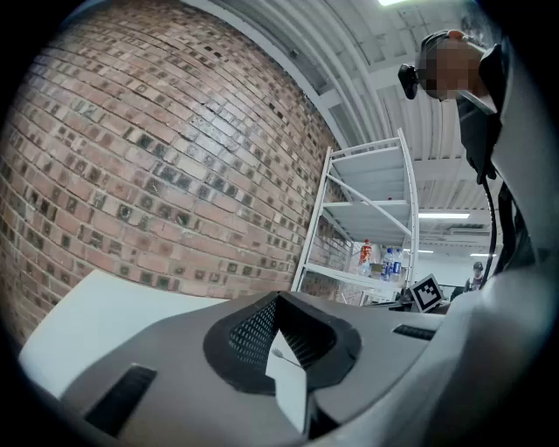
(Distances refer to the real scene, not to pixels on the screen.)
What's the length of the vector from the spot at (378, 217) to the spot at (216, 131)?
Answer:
105.9 cm.
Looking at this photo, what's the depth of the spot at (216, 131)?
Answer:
46.4 cm.
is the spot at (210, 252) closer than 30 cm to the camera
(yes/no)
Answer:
No.
